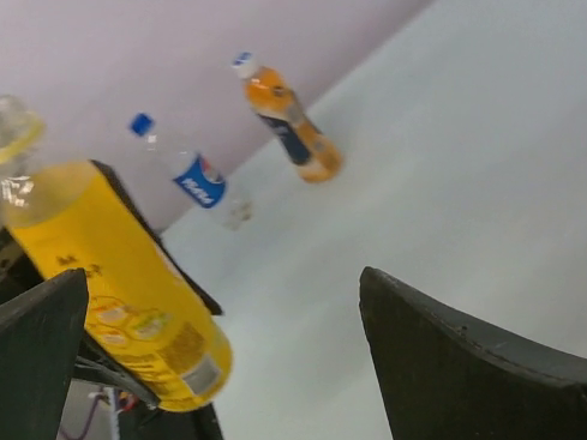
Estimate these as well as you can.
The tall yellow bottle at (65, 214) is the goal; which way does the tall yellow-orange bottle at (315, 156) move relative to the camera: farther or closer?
closer
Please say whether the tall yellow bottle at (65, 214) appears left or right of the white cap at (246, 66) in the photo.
left
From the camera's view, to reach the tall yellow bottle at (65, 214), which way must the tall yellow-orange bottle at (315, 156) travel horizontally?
left
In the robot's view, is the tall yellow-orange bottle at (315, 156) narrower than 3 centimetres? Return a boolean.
false
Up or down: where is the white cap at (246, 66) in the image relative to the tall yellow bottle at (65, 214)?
up
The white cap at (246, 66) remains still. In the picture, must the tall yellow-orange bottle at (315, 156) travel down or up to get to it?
up
